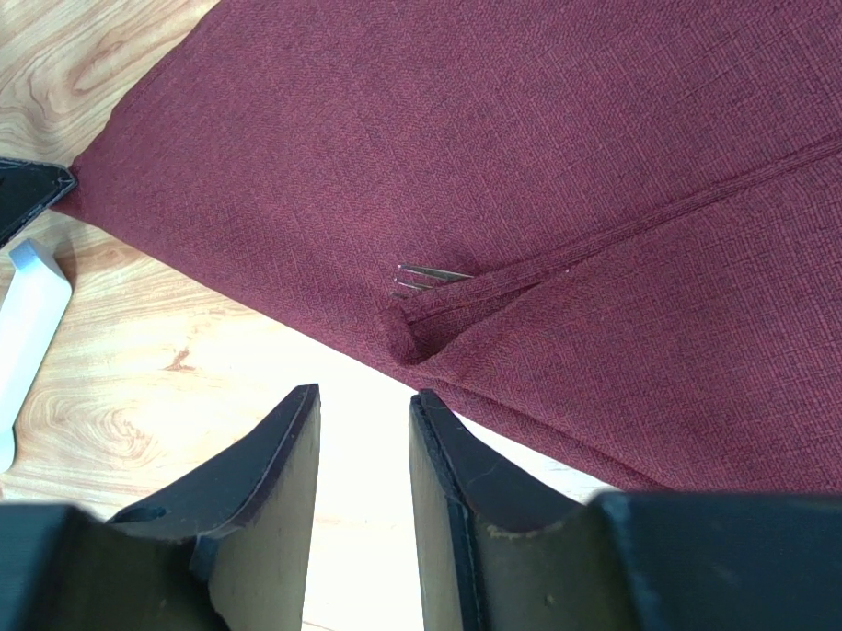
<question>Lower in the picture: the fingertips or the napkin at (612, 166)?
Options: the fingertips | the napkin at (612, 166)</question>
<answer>the fingertips</answer>
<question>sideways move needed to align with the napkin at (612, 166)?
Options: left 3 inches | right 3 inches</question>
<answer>right 3 inches</answer>
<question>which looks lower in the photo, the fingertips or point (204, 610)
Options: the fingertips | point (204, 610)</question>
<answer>point (204, 610)</answer>
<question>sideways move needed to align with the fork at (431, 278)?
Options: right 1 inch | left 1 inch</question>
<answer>right 1 inch</answer>
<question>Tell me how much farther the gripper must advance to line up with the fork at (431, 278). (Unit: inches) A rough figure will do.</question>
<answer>3 inches</answer>
